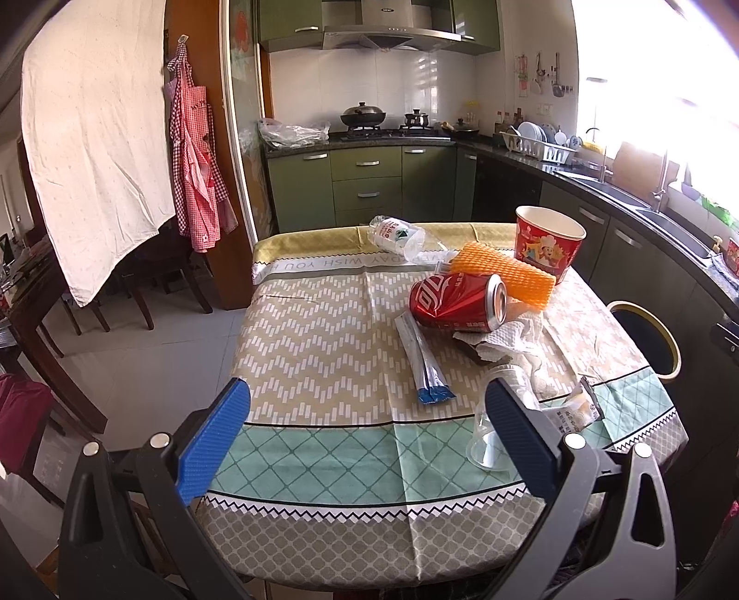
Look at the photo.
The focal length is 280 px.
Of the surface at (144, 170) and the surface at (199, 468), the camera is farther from the surface at (144, 170).
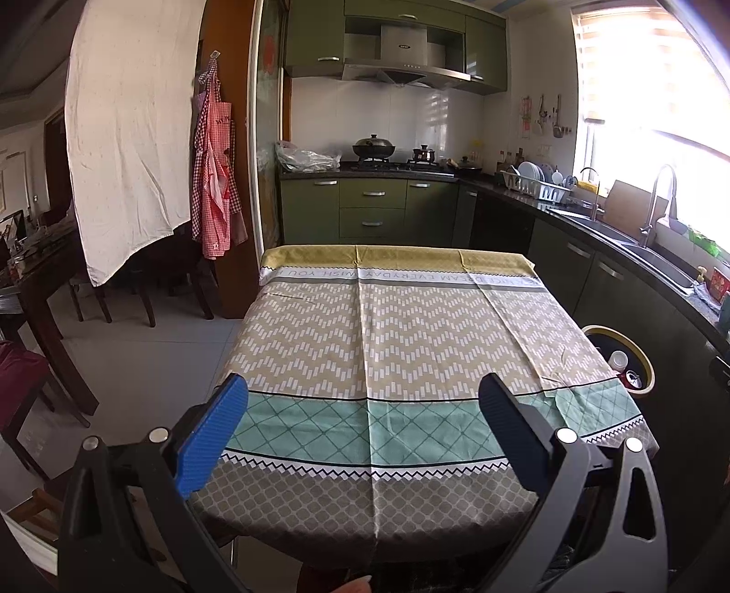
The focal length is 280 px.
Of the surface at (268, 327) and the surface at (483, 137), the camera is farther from the surface at (483, 137).
